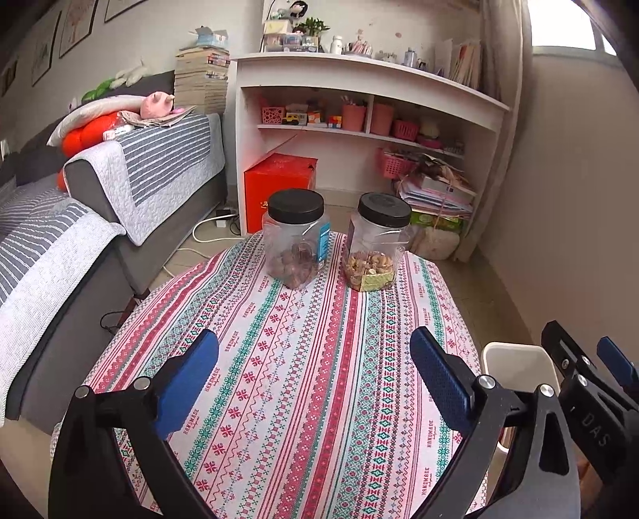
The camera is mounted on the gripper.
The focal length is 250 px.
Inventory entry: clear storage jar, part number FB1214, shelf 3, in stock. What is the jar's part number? The jar's part number is FB1214.
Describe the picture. Black robot grippers with blue pads reach over a cloth-covered table in a living room, with a grey sofa and a white shelf unit behind it.
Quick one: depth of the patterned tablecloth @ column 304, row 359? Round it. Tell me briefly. The depth is 34 cm.
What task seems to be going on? Robot arms seem to be getting ready to handle items on a table.
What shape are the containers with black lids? They are roughly cylindrical.
